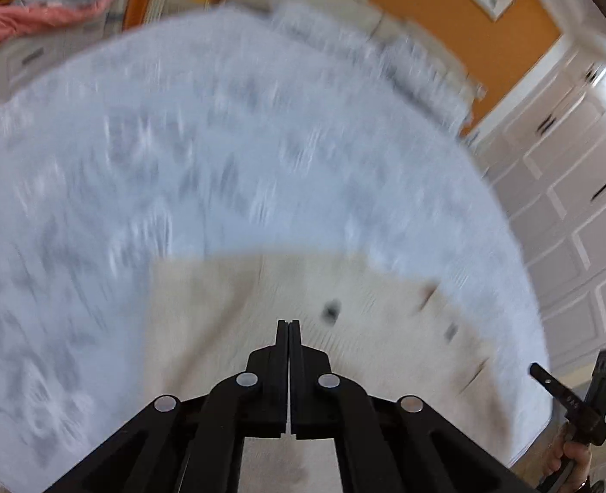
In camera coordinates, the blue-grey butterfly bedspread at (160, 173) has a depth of 268 millimeters.
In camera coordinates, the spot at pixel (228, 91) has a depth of 435 millimeters.
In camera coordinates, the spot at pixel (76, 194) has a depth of 200 millimeters.
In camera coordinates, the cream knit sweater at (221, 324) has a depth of 207 millimeters.
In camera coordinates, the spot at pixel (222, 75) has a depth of 465 millimeters.
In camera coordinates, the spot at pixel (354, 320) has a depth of 279 millimeters.
